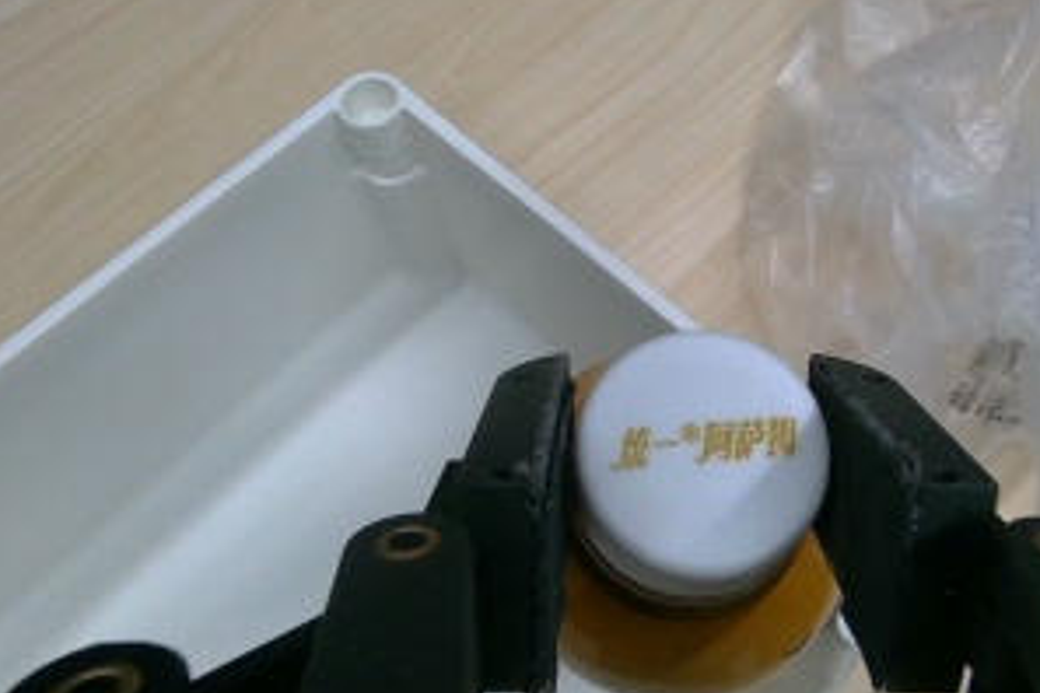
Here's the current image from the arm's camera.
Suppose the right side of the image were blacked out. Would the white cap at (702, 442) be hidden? yes
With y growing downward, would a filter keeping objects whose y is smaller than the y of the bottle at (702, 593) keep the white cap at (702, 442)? yes
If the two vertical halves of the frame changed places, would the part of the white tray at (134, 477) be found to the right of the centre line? yes
